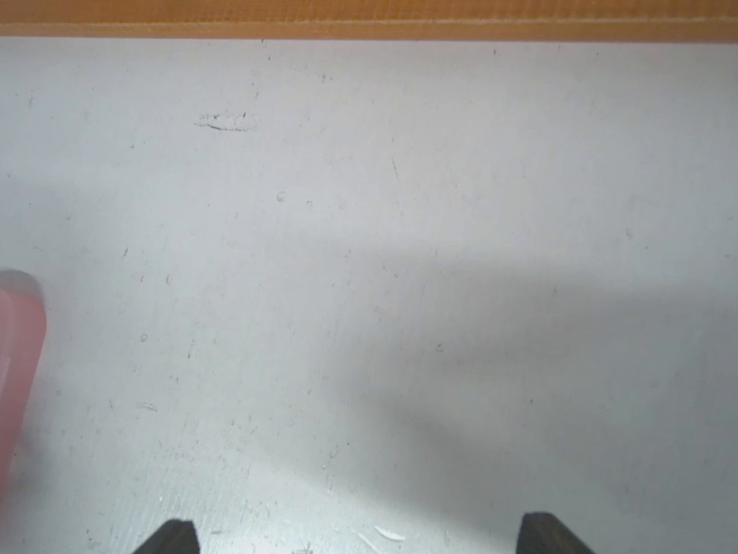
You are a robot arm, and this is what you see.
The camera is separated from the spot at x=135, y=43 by 224 mm.
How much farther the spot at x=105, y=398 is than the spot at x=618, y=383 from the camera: 37 mm.
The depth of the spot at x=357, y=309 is 165 mm.
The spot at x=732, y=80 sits 156 mm from the camera.
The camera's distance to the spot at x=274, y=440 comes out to 158 mm.
